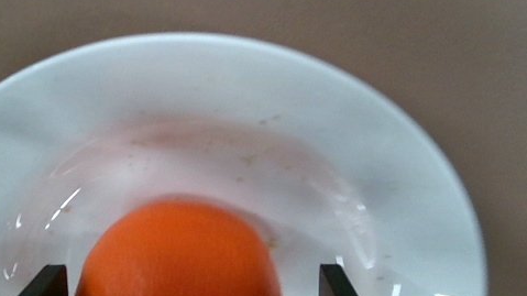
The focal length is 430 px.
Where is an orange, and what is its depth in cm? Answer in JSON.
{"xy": [179, 294], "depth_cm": 13.4}
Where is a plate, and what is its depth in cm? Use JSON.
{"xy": [248, 124], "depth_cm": 16.1}
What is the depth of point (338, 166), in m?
0.17
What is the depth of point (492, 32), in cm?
16.7
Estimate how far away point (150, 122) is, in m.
0.16
